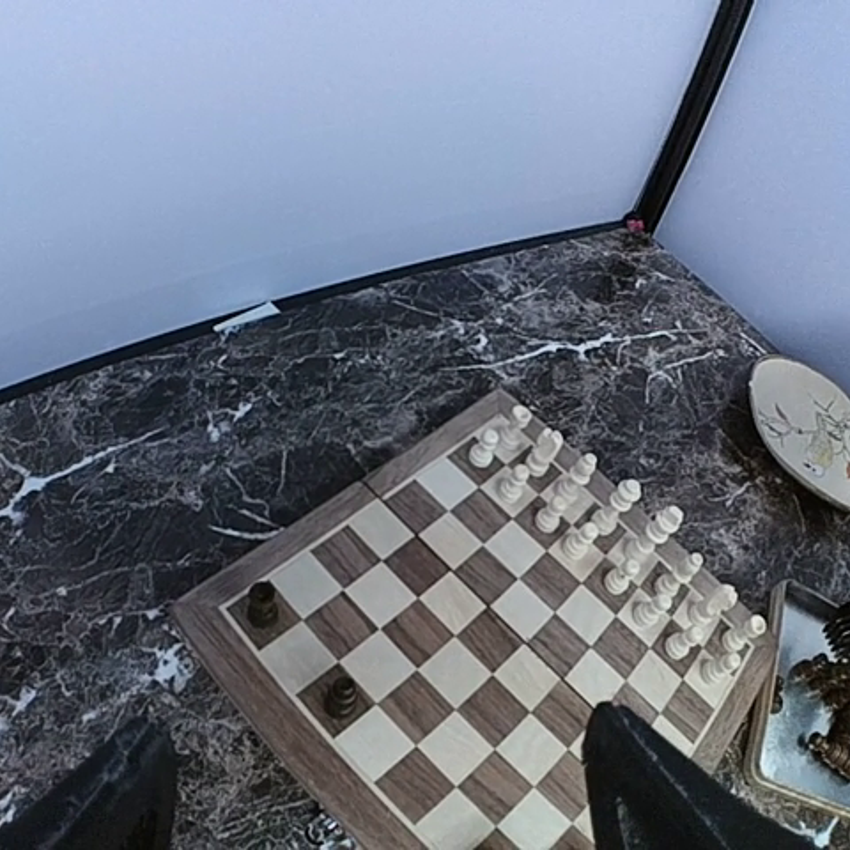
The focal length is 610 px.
Question: How far the fingers are from the metal tray at pixel <778, 762>? Give it in centimeters.
Answer: 39.2 cm

Question: The gripper must shift which way to line up with the dark pawn at pixel <262, 594>, left or right?
Answer: left

Question: distance gripper fingertips→the board at pixel <424, 588>? Give it in centimeters.
Answer: 25.5 cm

Question: Along the gripper's pointing direction, would the dark pawn at pixel <262, 594> lie beyond a 30 cm advance? Answer yes or no.
Answer: no

